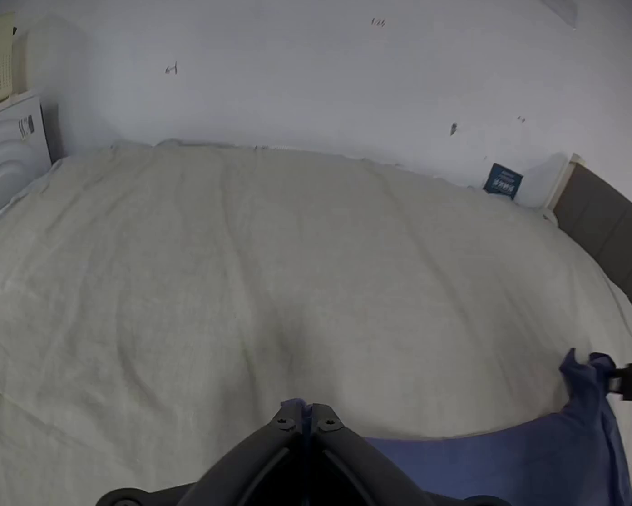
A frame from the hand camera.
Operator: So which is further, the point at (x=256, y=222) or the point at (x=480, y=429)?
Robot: The point at (x=256, y=222)
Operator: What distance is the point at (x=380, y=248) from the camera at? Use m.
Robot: 0.378 m
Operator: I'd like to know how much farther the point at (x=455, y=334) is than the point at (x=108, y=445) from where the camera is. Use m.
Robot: 0.147 m
